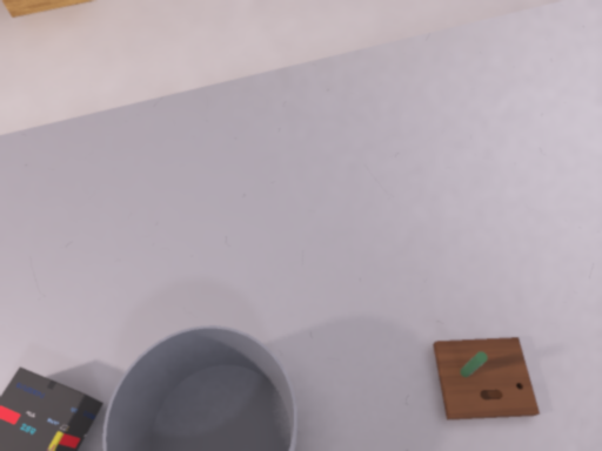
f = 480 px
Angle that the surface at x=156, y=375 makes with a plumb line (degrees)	4 degrees
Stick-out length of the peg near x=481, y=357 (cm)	4.1 cm
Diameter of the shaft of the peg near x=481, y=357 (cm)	0.7 cm
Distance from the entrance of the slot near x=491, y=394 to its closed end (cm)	0.5 cm
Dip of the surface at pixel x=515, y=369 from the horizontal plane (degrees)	0 degrees
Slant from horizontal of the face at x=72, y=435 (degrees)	90 degrees
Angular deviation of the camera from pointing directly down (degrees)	31 degrees
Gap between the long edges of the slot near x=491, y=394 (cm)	0.7 cm
